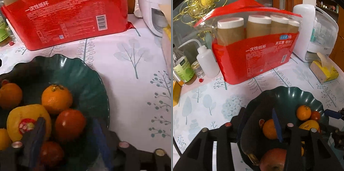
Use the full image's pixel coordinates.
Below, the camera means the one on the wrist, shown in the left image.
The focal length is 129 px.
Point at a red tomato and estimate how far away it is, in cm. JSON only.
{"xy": [70, 124], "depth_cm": 13.4}
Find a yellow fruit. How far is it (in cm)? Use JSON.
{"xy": [27, 120], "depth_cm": 12.1}
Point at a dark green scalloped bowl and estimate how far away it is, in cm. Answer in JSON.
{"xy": [86, 76], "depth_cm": 18.7}
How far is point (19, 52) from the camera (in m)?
0.365
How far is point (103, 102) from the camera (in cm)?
14.5
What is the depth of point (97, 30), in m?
0.278
